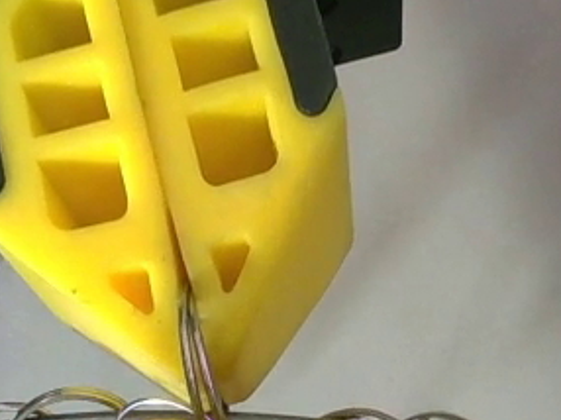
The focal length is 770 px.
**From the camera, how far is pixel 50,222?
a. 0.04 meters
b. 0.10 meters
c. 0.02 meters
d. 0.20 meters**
b. 0.10 meters

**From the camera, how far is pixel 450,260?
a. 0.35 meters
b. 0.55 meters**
a. 0.35 meters

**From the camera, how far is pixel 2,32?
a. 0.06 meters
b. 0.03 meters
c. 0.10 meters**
c. 0.10 meters

